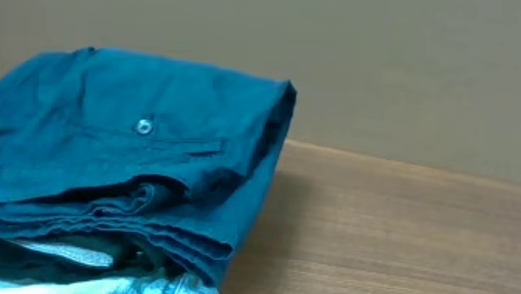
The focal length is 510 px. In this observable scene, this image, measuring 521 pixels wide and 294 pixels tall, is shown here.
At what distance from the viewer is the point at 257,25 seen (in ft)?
1.946

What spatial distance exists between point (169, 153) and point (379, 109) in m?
0.305

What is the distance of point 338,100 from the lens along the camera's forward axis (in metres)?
0.607

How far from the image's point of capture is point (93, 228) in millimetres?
309

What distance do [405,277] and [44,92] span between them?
34.2 cm

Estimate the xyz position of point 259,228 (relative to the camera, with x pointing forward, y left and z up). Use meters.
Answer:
(0.445, 0.000, -0.072)

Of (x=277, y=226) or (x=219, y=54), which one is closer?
(x=277, y=226)

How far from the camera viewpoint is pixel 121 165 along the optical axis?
346 millimetres

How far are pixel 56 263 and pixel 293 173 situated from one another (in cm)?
28.7

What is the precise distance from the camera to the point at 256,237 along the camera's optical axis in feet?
1.416

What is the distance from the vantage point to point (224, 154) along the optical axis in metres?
0.380

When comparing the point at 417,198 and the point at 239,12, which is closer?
the point at 417,198

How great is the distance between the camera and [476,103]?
575 mm

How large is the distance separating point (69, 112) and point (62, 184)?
0.363ft

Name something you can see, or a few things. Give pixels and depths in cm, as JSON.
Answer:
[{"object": "small button", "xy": [146, 128], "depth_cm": 41.7}]

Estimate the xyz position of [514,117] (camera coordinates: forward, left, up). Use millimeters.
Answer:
(571, -294, 34)

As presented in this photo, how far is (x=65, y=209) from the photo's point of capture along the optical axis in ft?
1.059

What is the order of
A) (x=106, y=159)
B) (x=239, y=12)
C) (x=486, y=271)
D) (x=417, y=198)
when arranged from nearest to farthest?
(x=106, y=159)
(x=486, y=271)
(x=417, y=198)
(x=239, y=12)
